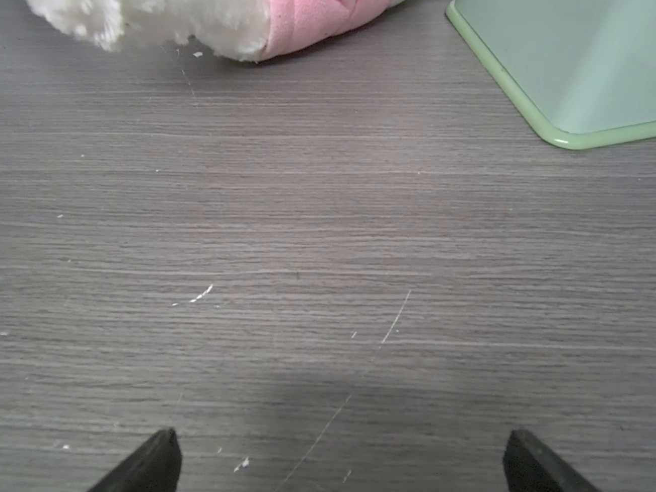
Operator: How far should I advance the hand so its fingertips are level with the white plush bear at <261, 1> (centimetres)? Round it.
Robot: 18
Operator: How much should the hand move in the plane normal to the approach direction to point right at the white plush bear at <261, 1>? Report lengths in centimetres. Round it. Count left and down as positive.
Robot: (5, -12)
